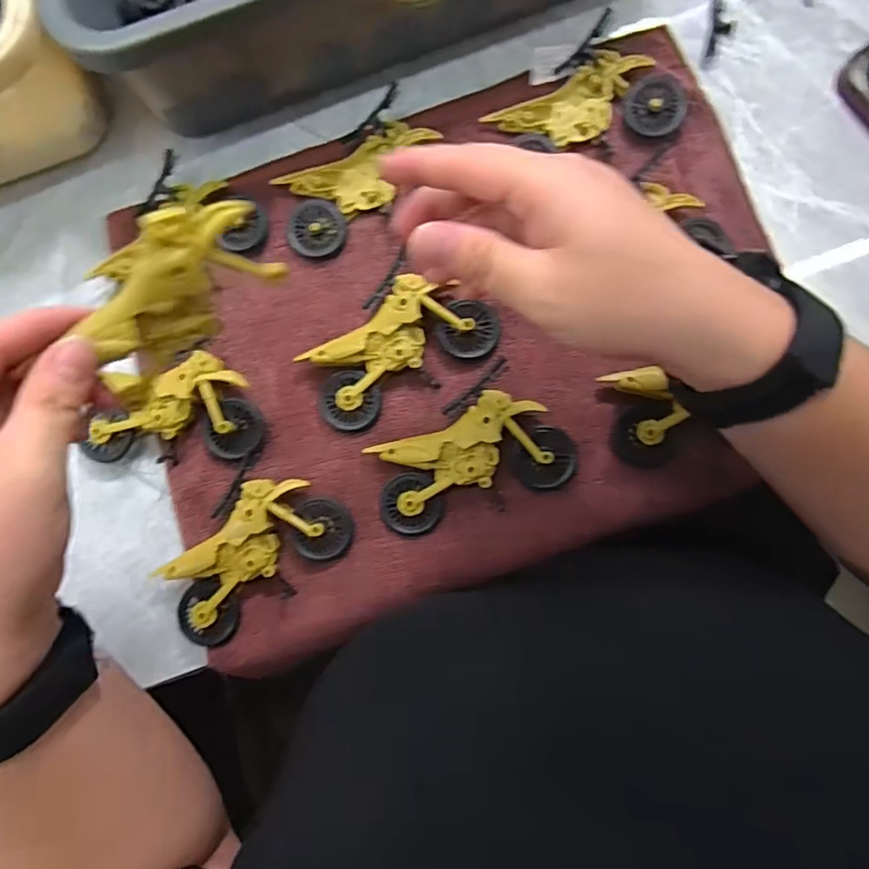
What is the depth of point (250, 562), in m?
0.334
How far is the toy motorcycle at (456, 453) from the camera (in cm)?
34.2
